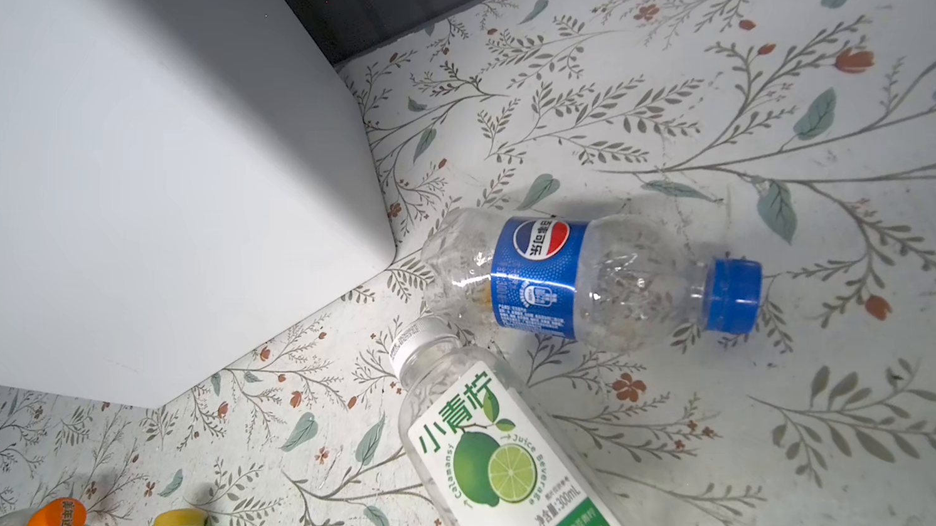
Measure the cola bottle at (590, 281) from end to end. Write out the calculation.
True size ≈ 14.7 cm
Opposite edges: (435, 276), (760, 288)
Apparent size = sqrt((760 - 435)^2 + (288 - 276)^2) = 325 px
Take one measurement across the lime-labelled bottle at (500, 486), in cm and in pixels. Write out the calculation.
True size ≈ 6.4 cm
Opposite edges: (448, 525), (567, 437)
Apparent size = sqrt((567 - 448)^2 + (525 - 437)^2) = 148 px
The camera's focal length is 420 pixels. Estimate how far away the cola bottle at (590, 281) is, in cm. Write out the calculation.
Depth = focal length * true size / apparent size = 420 * 14.7 / 325 = 19.0 cm
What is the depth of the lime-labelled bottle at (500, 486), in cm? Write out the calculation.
Depth = focal length * true size / apparent size = 420 * 6.4 / 148 = 18.2 cm
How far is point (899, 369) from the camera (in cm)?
17.2
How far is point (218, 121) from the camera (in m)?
0.189
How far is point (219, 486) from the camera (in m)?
0.311
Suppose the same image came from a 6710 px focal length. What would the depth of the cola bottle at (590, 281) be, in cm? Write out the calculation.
Depth = focal length * true size / apparent size = 6710 * 14.7 / 325 = 303.5 cm
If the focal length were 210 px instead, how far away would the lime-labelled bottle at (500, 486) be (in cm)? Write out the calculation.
Depth = focal length * true size / apparent size = 210 * 6.4 / 148 = 9.1 cm
